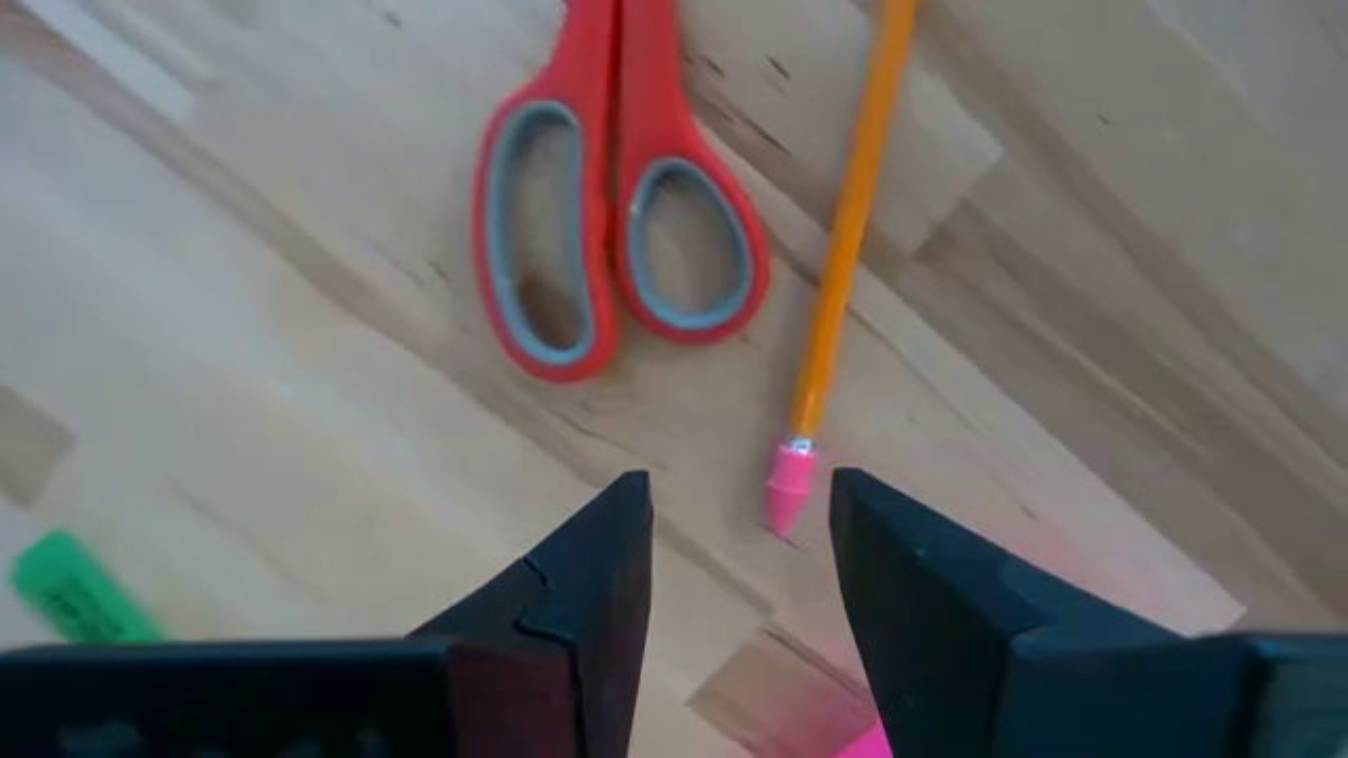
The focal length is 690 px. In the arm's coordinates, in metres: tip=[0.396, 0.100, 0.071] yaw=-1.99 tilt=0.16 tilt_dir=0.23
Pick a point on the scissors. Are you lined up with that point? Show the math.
Scissors: at (605, 91)
Going straight down, the gripper lands at: (754, 386)
Gap right in the picture ≈ -0.037 m
Gap up in the picture ≈ 0.073 m
Picture right, in the arm's axes = (cos(yaw), sin(yaw)) = (cos(-1.99), sin(-1.99)) = (-0.407, -0.913)
Picture up, in the arm's axes = (-sin(yaw), cos(yaw)) = (0.913, -0.407)
Move = gap right × picture right + gap up × picture up = -0.037 × (-0.407, -0.913) + 0.073 × (0.913, -0.407) = (0.082, 0.004) m
New position = tip + move = (0.396, 0.100) + (0.082, 0.004) = (0.478, 0.104) m
Distance to move = √(0.082² + 0.004²) = 0.082 m
Lined up (within 0.02 m)? 0.082 ≥ 0.02, so no
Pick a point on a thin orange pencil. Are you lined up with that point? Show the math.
Thin orange pencil: at (788, 485)
Going straight down, the gripper lands at: (754, 386)
Gap right in the picture ≈ 0.010 m
Gap up in the picture ≈ -0.026 m
Picture right, in the arm's axes = (cos(yaw), sin(yaw)) = (cos(-1.99), sin(-1.99)) = (-0.407, -0.913)
Picture up, in the arm's axes = (-sin(yaw), cos(yaw)) = (0.913, -0.407)
Move = gap right × picture right + gap up × picture up = 0.010 × (-0.407, -0.913) + (-0.026) × (0.913, -0.407) = (-0.028, 0.001) m
New position = tip + move = (0.396, 0.100) + (-0.028, 0.001) = (0.368, 0.101) m
Distance to move = √((-0.028)² + 0.001²) = 0.028 m
Lined up (within 0.02 m)? 0.028 ≥ 0.02, so no
